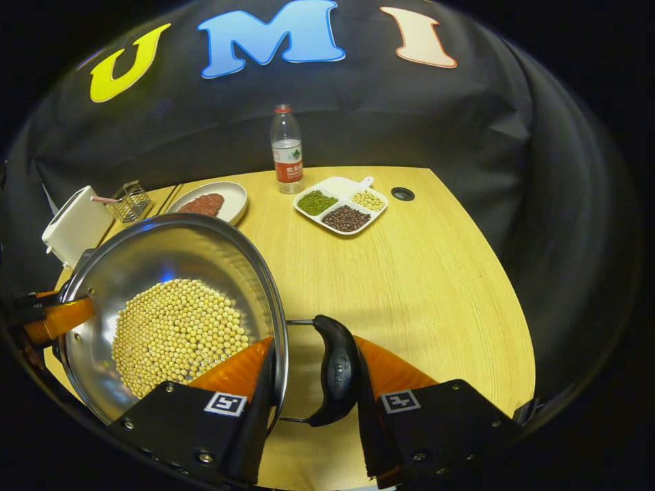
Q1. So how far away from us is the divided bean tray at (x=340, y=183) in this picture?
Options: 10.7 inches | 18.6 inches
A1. 18.6 inches

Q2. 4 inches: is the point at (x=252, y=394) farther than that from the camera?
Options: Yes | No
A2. No

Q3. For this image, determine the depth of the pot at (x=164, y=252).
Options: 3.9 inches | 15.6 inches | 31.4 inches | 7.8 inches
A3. 7.8 inches

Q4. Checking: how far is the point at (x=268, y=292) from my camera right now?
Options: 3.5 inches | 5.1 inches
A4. 5.1 inches

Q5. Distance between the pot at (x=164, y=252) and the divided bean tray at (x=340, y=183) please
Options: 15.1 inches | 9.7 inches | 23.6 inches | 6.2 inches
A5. 15.1 inches

